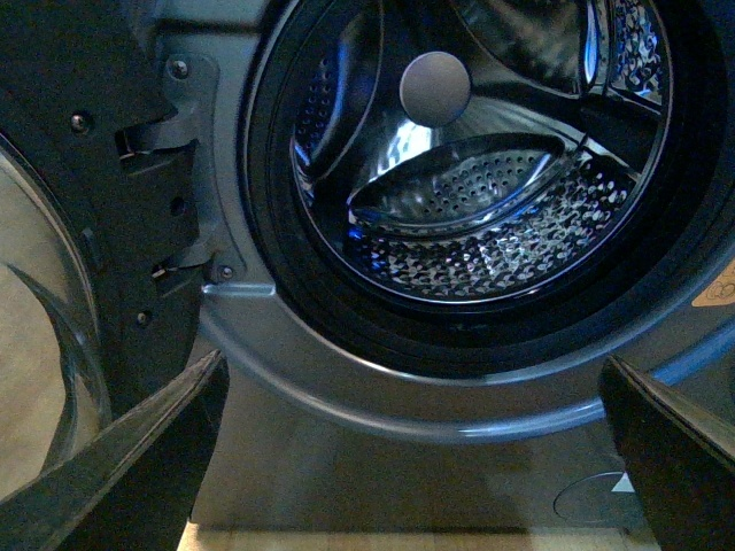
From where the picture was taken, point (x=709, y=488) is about 7.0 cm away.
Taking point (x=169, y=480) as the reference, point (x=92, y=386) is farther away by 13.4 cm.
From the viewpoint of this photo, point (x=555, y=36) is 68.3 cm away.
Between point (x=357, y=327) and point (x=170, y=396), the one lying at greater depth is point (x=357, y=327).
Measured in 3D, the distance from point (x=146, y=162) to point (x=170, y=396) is 22.8 cm.
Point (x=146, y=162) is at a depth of 26.7 cm.
